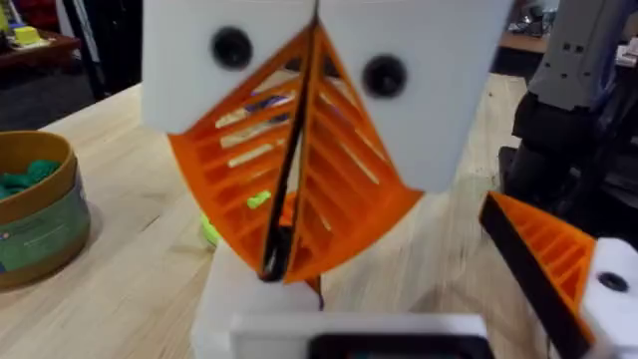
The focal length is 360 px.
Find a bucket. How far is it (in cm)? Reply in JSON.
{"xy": [36, 224], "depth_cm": 31.2}
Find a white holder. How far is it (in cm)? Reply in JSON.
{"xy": [613, 298], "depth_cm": 13.2}
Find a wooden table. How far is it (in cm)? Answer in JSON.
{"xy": [131, 289], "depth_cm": 33.8}
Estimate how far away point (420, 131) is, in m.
0.111
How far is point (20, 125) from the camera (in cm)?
248.2
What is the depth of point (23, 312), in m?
0.315
